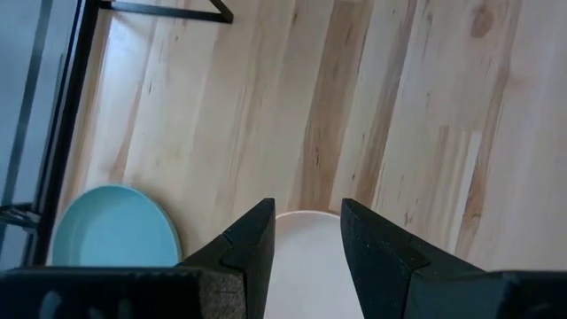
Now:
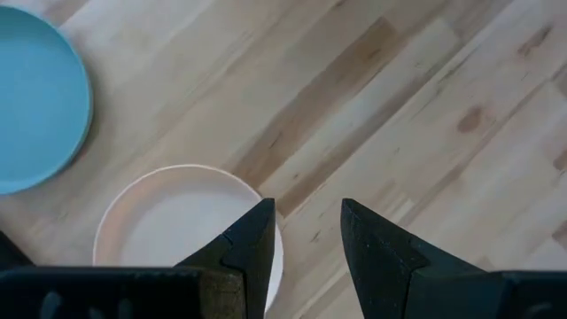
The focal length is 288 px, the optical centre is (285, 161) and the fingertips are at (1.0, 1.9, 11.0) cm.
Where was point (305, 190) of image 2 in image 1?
[370, 184]
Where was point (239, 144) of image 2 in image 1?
[291, 181]
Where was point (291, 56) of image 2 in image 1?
[285, 82]
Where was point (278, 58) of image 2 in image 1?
[275, 93]
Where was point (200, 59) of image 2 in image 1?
[221, 136]
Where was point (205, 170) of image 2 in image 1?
[280, 219]
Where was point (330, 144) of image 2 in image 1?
[364, 130]
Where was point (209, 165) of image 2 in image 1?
[278, 213]
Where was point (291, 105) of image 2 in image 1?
[310, 121]
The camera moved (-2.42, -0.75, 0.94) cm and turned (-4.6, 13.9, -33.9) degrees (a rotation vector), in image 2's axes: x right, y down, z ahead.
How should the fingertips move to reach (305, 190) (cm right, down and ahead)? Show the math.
In image 1: (370, 184)
Lens distortion: small
With the camera's turn undone = (370, 184) rotated by (4.6, -13.9, 33.9) degrees = (282, 184)
Disparity in x = 282 - 305 = -23 px
Pixels from centre = 282 - 285 = -3 px
Depth = (focal length * move right - pixels from centre * move ahead) / disparity = (288 * (-2.42) - (-3) * 0.94) / (-23) = (-696.96 - (-2.82)) / (-23) = -694.14 / (-23) = 30.2 cm
Right of the camera = (x - centre x) * depth / focal length = (305 - 285) * 30.2 / 288 = 2.1 cm
Down from the camera = (y - centre y) * depth / focal length = (190 - 161) * 30.2 / 288 = 3.0 cm
From the fingertips = (right, down, depth) - fingertips = (2.1, 3.0, 30.2) - (1.0, 1.9, 11.0) = (1.1, 1.1, 19.2) cm
Between the fingers? no
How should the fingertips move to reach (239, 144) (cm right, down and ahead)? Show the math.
In image 1: (291, 181)
Lens distortion: small
With the camera's turn undone = (291, 181) rotated by (4.6, -13.9, 33.9) degrees = (218, 139)
Disparity in x = 218 - 239 = -21 px
Pixels from centre = 218 - 285 = -67 px
Depth = (focal length * move right - pixels from centre * move ahead) / disparity = (288 * (-2.42) - (-67) * 0.94) / (-21) = (-696.96 - (-62.98)) / (-21) = -633.98 / (-21) = 30.2 cm
Right of the camera = (x - centre x) * depth / focal length = (239 - 285) * 30.2 / 288 = -4.8 cm
Down from the camera = (y - centre y) * depth / focal length = (144 - 161) * 30.2 / 288 = -1.8 cm
From the fingertips = (right, down, depth) - fingertips = (-4.8, -1.8, 30.2) - (1.0, 1.9, 11.0) = (-5.8, -3.7, 19.2) cm
Between the fingers? no
